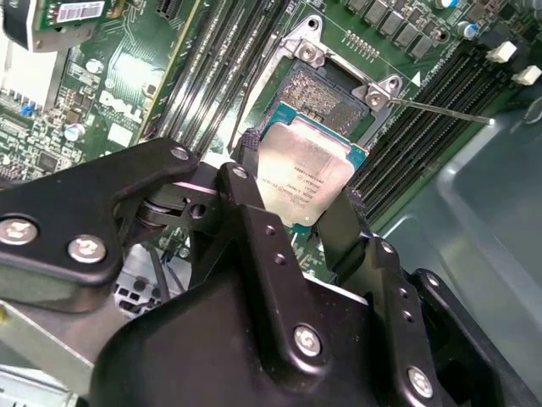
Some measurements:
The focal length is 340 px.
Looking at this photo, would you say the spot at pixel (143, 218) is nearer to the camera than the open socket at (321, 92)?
Yes.
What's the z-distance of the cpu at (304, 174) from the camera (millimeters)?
146 mm.
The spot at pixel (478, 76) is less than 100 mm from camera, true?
No.
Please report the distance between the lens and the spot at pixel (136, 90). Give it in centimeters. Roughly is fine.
20 cm.
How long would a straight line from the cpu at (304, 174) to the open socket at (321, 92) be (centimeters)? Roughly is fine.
7 cm.
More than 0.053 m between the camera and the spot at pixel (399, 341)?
Yes.
